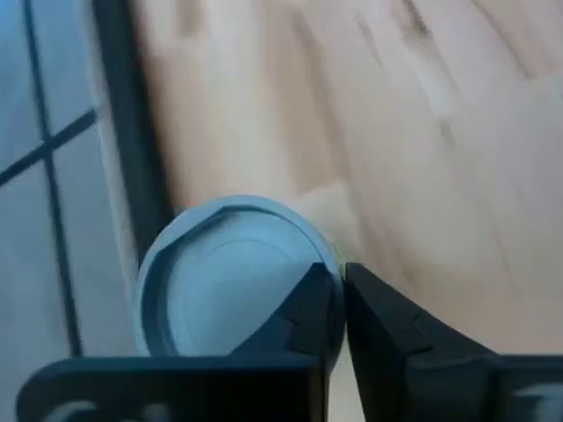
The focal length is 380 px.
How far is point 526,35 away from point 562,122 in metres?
0.036

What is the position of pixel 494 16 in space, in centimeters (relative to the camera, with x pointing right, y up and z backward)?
(8.2, 7.5, -14.2)

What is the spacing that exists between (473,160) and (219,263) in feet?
0.330

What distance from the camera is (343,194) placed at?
0.540 ft

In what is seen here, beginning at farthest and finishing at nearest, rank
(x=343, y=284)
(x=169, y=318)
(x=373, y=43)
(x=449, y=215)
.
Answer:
(x=373, y=43) > (x=449, y=215) > (x=169, y=318) > (x=343, y=284)

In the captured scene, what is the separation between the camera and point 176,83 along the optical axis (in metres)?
0.222

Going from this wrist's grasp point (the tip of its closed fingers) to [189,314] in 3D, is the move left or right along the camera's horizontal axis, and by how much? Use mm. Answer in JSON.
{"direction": "left", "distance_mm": 44}

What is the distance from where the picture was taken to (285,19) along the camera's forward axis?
189mm

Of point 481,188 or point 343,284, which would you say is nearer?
point 343,284

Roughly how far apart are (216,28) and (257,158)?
0.266 feet

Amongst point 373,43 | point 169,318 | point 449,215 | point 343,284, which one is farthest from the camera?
point 373,43

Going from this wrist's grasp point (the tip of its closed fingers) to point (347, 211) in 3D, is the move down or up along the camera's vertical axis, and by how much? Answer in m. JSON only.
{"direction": "up", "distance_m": 0.020}

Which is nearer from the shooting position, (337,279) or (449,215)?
(337,279)

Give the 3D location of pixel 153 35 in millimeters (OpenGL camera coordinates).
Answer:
(-78, 107, -235)

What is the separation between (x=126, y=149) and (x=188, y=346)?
0.134 m

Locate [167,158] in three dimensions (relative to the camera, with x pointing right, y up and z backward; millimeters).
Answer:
(-64, 29, -219)

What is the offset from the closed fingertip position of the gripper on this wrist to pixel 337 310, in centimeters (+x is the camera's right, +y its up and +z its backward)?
(-0.2, -0.4, 1.5)

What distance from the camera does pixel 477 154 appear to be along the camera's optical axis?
5.49 inches

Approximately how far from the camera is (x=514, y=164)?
13.3cm

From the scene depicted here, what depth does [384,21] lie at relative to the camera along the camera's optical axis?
164 millimetres

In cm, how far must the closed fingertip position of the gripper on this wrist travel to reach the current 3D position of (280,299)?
1.7

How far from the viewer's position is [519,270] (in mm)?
129

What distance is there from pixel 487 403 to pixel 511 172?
120 mm

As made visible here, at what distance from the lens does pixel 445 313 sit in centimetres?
13.9

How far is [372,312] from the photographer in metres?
0.074

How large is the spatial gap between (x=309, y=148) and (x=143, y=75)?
0.122 meters

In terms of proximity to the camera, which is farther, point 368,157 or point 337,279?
point 368,157
